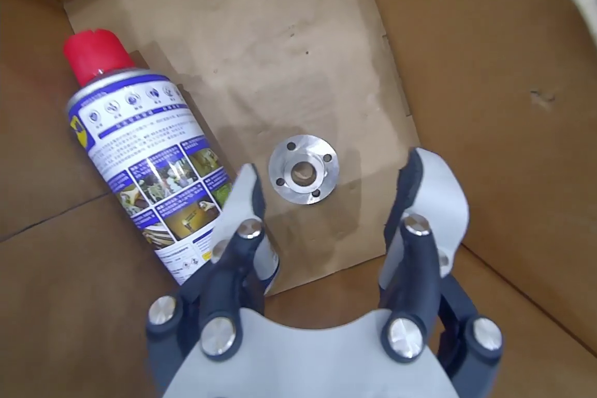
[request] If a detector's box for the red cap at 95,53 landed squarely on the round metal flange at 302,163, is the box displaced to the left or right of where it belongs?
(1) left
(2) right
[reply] 2
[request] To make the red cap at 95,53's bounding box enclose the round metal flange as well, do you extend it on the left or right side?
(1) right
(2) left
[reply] 1
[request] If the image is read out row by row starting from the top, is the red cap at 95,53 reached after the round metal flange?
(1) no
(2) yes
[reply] 1
